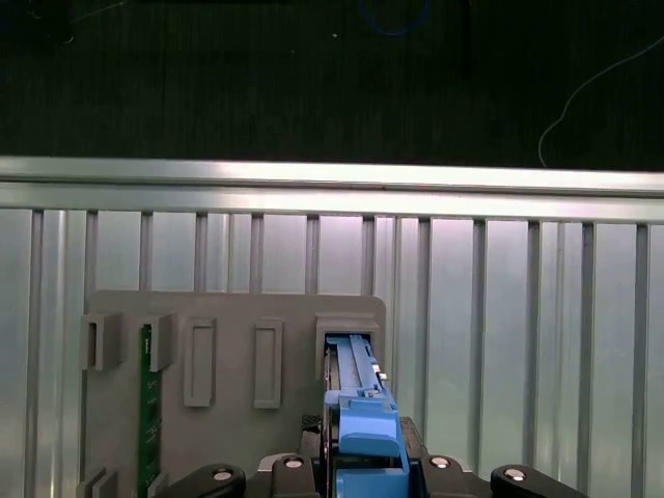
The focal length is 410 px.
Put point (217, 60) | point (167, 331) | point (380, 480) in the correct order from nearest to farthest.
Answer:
point (380, 480), point (167, 331), point (217, 60)

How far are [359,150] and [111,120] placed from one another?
0.681 meters

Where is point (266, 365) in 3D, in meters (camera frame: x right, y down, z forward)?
(-0.044, 0.075, 0.275)

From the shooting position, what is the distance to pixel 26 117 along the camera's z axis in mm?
1112

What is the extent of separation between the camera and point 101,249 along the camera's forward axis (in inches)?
11.40

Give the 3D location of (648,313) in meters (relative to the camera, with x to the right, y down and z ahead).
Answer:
(0.230, 0.043, 0.294)

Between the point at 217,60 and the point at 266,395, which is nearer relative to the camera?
the point at 266,395

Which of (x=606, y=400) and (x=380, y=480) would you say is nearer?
(x=380, y=480)

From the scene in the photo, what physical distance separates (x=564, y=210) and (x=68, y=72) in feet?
4.243

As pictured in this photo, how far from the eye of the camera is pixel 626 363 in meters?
0.294

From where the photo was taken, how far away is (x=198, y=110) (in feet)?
3.636

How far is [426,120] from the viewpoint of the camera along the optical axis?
111.3 cm

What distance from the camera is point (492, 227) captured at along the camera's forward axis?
0.294m

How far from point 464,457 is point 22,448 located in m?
0.316

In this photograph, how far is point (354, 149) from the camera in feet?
3.648

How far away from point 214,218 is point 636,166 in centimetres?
126.7

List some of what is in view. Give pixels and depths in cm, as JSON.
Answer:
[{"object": "disk", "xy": [357, 372], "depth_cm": 17.7}, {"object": "thin green board", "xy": [144, 390], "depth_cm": 26.1}]

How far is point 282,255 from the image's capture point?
291 mm
